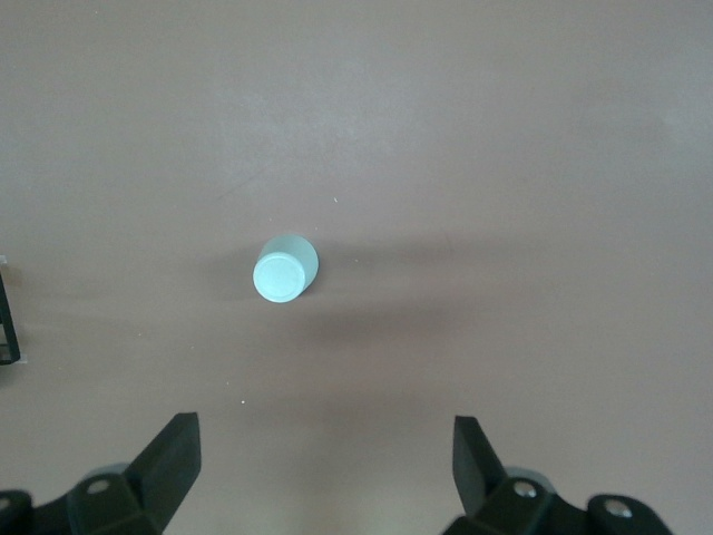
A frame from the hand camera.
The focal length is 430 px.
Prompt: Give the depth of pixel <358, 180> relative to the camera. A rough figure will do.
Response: approx. 53 centimetres

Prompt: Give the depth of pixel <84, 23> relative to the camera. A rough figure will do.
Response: approx. 48 centimetres

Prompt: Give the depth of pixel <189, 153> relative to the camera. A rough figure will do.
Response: approx. 51 centimetres

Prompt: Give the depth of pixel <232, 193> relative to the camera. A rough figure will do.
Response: approx. 53 centimetres

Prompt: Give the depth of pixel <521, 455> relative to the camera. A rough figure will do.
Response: approx. 61 centimetres

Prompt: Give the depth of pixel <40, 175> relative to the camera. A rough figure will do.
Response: approx. 51 centimetres

